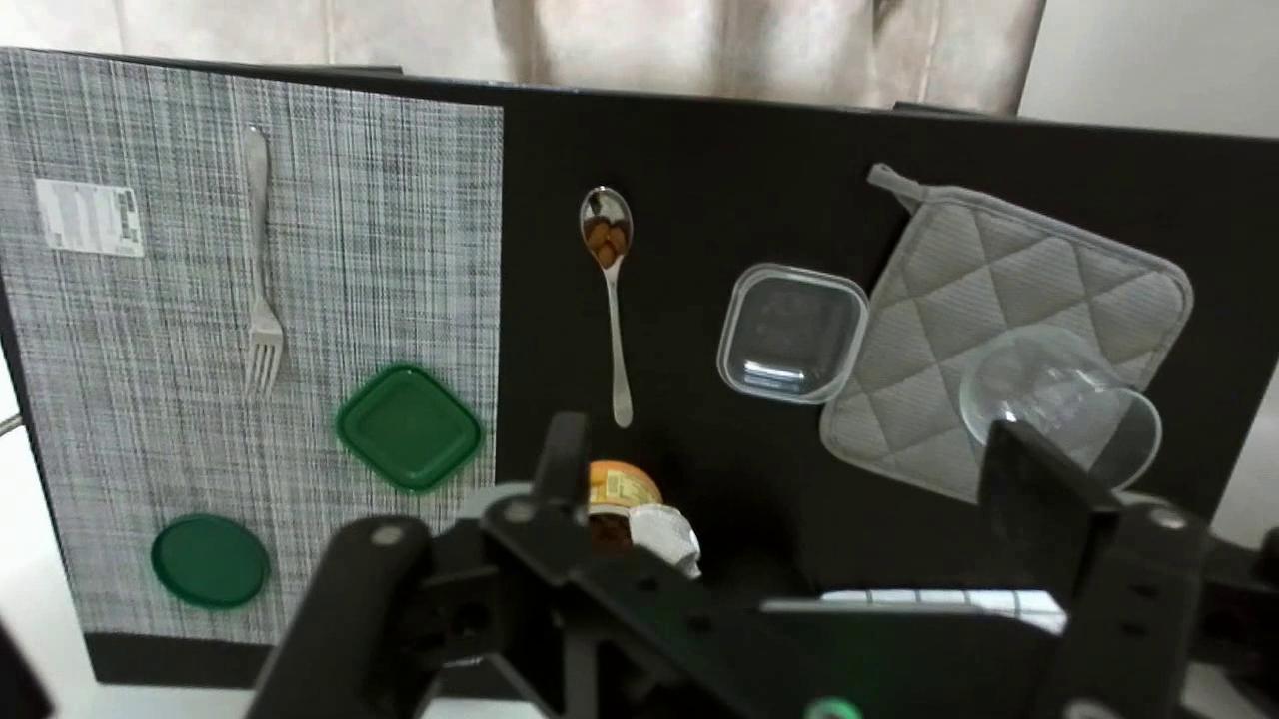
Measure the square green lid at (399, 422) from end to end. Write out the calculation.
Actual size ≈ 9.0 cm
Edge pixels: (360, 388), (456, 470)
Size in the image = √((456 − 360)² + (470 − 388)²) = 126 px
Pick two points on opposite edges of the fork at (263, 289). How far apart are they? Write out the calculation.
Actual size ≈ 17.8 cm
Edge pixels: (263, 135), (264, 392)
Size in the image = √((264 − 263)² + (392 − 135)²) = 257 px
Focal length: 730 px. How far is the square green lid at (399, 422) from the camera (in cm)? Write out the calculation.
Distance from the camera = focal length × actual size ÷ size in the image = 730 × 9.0 ÷ 126 = 52.1 cm
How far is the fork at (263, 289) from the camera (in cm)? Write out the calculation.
Distance from the camera = focal length × actual size ÷ size in the image = 730 × 17.8 ÷ 257 = 50.6 cm
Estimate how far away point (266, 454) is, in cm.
54.4
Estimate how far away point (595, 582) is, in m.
0.091
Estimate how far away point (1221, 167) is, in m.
0.462
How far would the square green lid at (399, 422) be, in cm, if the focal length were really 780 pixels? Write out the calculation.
Distance from the camera = focal length × actual size ÷ size in the image = 780 × 9.0 ÷ 126 = 55.7 cm
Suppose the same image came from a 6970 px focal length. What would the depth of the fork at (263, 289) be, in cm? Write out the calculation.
Distance from the camera = focal length × actual size ÷ size in the image = 6970 × 17.8 ÷ 257 = 482.7 cm
